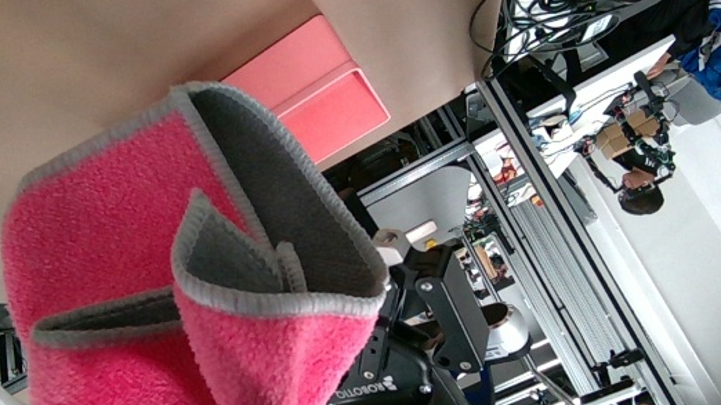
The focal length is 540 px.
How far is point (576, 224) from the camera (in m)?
1.21
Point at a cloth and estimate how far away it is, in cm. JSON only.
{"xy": [196, 285], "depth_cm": 12.8}
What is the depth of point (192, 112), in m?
0.17
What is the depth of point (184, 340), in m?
0.16
